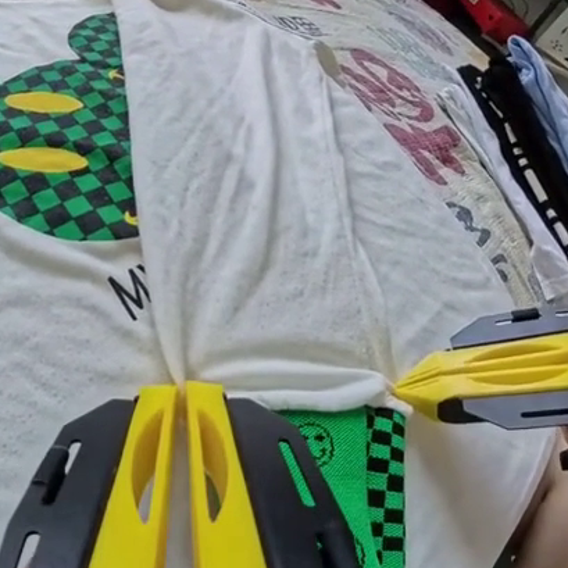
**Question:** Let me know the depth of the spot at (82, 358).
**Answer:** About 18.7 cm.

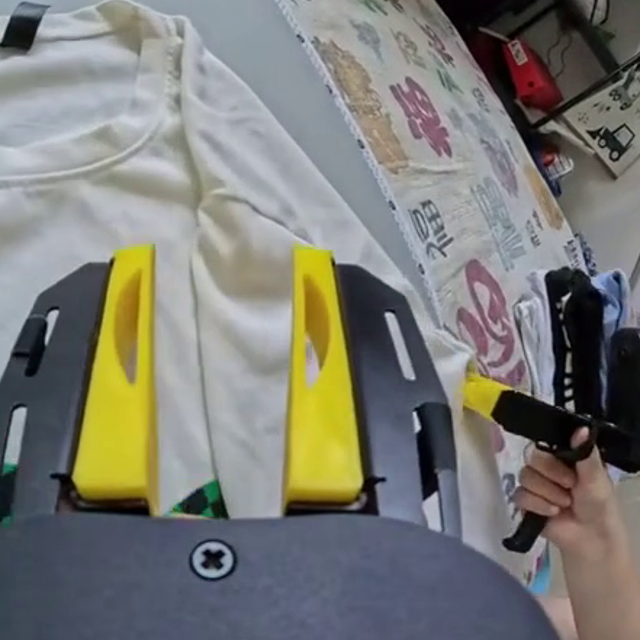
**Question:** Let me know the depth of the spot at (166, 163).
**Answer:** About 22.9 cm.

